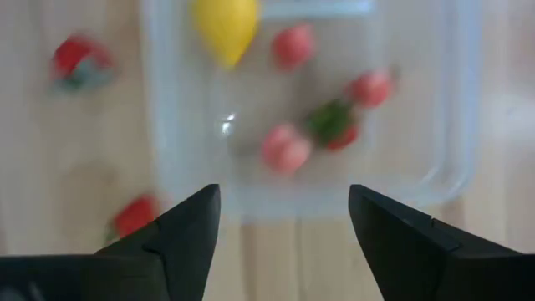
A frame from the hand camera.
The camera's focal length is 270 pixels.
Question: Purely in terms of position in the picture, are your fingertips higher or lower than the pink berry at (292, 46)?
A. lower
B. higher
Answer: A

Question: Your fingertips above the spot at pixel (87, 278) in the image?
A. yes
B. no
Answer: A

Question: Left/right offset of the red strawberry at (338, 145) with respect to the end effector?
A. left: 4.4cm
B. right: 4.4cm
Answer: B

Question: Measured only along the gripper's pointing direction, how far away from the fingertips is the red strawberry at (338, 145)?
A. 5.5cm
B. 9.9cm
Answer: B

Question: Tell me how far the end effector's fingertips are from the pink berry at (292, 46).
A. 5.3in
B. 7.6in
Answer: A

